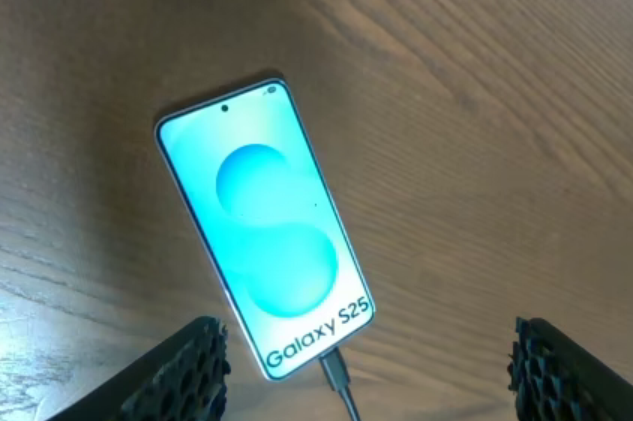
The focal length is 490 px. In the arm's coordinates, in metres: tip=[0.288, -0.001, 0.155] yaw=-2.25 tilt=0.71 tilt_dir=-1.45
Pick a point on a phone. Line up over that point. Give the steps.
Phone: at (234, 144)
Spot straight below the gripper: (188, 250)
Gap right in the image ≈ 0.018 m
Gap up in the image ≈ 0.053 m
Image right, in the arm's axes = (cos(yaw), sin(yaw)) = (cos(-2.25), sin(-2.25)) = (-0.628, -0.778)
Image up, in the arm's axes = (-sin(yaw), cos(yaw)) = (0.778, -0.628)
Move = gap right * image right + gap up * image up = 0.018 * (-0.628, -0.778) + 0.053 * (0.778, -0.628) = (0.030, -0.047) m
Target = tip + move = (0.288, -0.001) + (0.030, -0.047) = (0.318, -0.048) m
Distance to move = sqrt(0.030^2 + (-0.047)^2) = 0.056 m
Already lined up (within 0.02 m)? 0.056 >= 0.02, so no
